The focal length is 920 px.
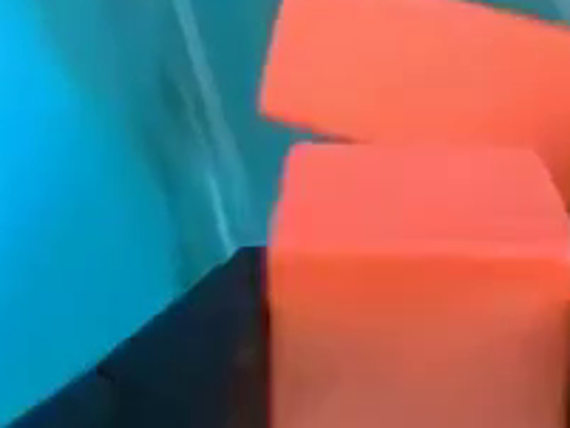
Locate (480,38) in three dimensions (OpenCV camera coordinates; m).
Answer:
(0.034, -0.031, 0.157)

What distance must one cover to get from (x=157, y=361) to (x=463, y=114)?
98mm

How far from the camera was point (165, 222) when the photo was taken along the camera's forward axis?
208 mm

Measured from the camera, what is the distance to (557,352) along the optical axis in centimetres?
9.3

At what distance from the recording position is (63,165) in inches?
7.31

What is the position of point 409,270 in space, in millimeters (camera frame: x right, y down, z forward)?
(12, 5, 91)

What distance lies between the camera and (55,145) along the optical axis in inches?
7.30

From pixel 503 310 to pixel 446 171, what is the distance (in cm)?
2.3

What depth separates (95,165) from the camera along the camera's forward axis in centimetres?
19.3

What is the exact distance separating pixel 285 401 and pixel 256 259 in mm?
16

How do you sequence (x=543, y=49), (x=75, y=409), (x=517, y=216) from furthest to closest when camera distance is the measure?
(x=543, y=49)
(x=517, y=216)
(x=75, y=409)

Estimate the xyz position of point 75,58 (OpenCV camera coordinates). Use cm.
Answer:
(-4.4, -3.3, 19.4)

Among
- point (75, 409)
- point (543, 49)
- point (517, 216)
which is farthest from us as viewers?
point (543, 49)

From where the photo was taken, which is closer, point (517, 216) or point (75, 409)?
point (75, 409)

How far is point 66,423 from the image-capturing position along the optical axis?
0.222ft

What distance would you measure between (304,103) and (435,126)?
0.025 meters

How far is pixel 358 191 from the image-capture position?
0.105 metres

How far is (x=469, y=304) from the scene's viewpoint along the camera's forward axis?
9.2 cm

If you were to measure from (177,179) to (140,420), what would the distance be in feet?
0.472

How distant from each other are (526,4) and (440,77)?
3.1 cm

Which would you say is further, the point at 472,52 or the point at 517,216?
the point at 472,52

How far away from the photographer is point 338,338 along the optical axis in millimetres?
95
